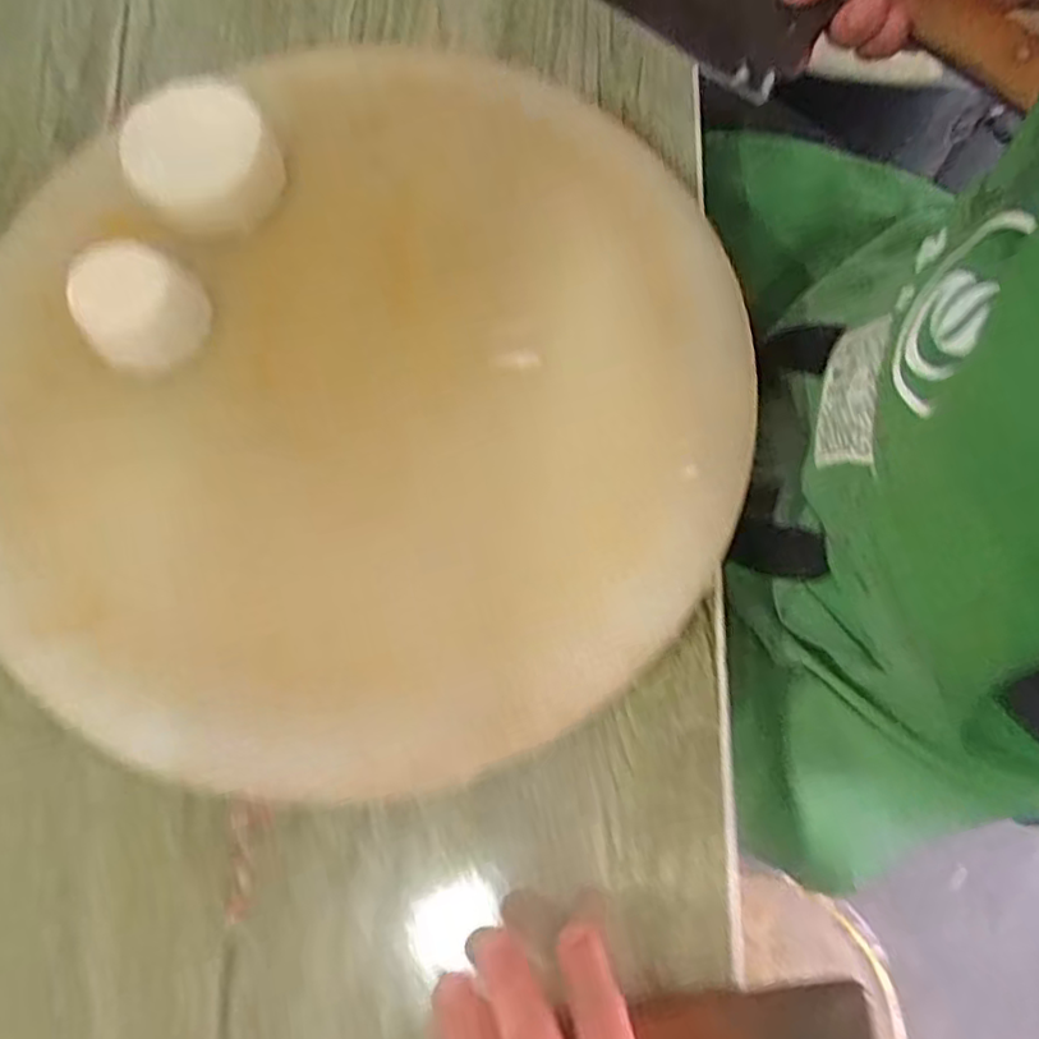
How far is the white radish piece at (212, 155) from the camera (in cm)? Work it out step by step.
Edge pixels: (117, 154), (282, 154)
Physical size ≈ 8.6 cm
Size in pixels = 282 − 117 = 165 px
Focal length ≈ 800 px
Depth = focal length × physical size ÷ size in pixels = 800 × 8.6 ÷ 165 = 41.7 cm
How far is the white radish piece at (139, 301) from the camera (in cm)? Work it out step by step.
Edge pixels: (67, 306), (212, 307)
Physical size ≈ 7.3 cm
Size in pixels = √((212 − 67)² + (307 − 306)²) = 145 px
Depth = focal length × physical size ÷ size in pixels = 800 × 7.3 ÷ 145 = 40.3 cm
